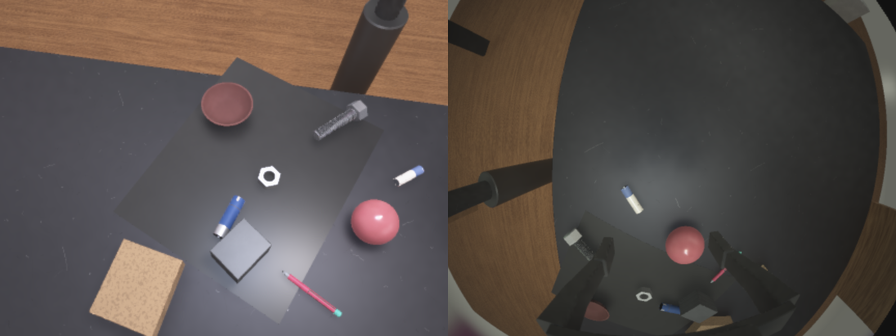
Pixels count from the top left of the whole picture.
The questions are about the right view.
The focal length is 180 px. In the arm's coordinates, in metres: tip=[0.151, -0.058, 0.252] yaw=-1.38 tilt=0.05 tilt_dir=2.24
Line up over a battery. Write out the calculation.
Battery: pixel (632, 199)
Spot straight below the gripper: (657, 186)
Gap right in the image ≈ -0.042 m
Gap up in the image ≈ -0.017 m
Image right, in the arm's axes = (cos(yaw), sin(yaw)) = (cos(-1.38), sin(-1.38)) = (0.190, -0.982)
Image up, in the arm's axes = (-sin(yaw), cos(yaw)) = (0.982, 0.190)
Move = gap right × image right + gap up × image up = -0.042 × (0.190, -0.982) + (-0.017) × (0.982, 0.190) = (-0.025, 0.038) m
Target = tip + move = (0.151, -0.058) + (-0.025, 0.038) = (0.126, -0.020) m
Distance to move = √((-0.025)² + 0.038²) = 0.045 m
Lined up to begin with (within 0.02 m)? 0.045 ≥ 0.02, so no
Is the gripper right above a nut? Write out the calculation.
Nut: pixel (643, 291)
Spot straight below the gripper: (657, 186)
Gap right in the image ≈ -0.032 m
Gap up in the image ≈ -0.234 m
Image right, in the arm's axes = (cos(yaw), sin(yaw)) = (cos(-1.38), sin(-1.38)) = (0.190, -0.982)
Image up, in the arm's axes = (-sin(yaw), cos(yaw)) = (0.982, 0.190)
Move = gap right × image right + gap up × image up = -0.032 × (0.190, -0.982) + (-0.234) × (0.982, 0.190) = (-0.236, -0.013) m
Target = tip + move = (0.151, -0.058) + (-0.236, -0.013) = (-0.085, -0.071) m
Distance to move = √((-0.236)² + (-0.013)²) = 0.236 m
Lined up (within 0.02 m)? 0.236 ≥ 0.02, so no
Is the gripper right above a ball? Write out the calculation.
Ball: pixel (684, 244)
Spot straight below the gripper: (657, 186)
Gap right in the image ≈ 0.039 m
Gap up in the image ≈ -0.079 m
Image right, in the arm's axes = (cos(yaw), sin(yaw)) = (cos(-1.38), sin(-1.38)) = (0.190, -0.982)
Image up, in the arm's axes = (-sin(yaw), cos(yaw)) = (0.982, 0.190)
Move = gap right × image right + gap up × image up = 0.039 × (0.190, -0.982) + (-0.079) × (0.982, 0.190) = (-0.070, -0.053) m
Target = tip + move = (0.151, -0.058) + (-0.070, -0.053) = (0.081, -0.111) m
Distance to move = √((-0.070)² + (-0.053)²) = 0.088 m
Lined up (within 0.02 m)? 0.088 ≥ 0.02, so no
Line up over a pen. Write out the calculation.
Pen: pixel (719, 274)
Spot straight below the gripper: (657, 186)
Gap right in the image ≈ 0.134 m
Gap up in the image ≈ -0.205 m
Image right, in the arm's axes = (cos(yaw), sin(yaw)) = (cos(-1.38), sin(-1.38)) = (0.190, -0.982)
Image up, in the arm's axes = (-sin(yaw), cos(yaw)) = (0.982, 0.190)
Move = gap right × image right + gap up × image up = 0.134 × (0.190, -0.982) + (-0.205) × (0.982, 0.190) = (-0.176, -0.171) m
Target = tip + move = (0.151, -0.058) + (-0.176, -0.171) = (-0.025, -0.229) m
Distance to move = √((-0.176)² + (-0.171)²) = 0.245 m
Lined up to begin with (within 0.02 m)? 0.245 ≥ 0.02, so no
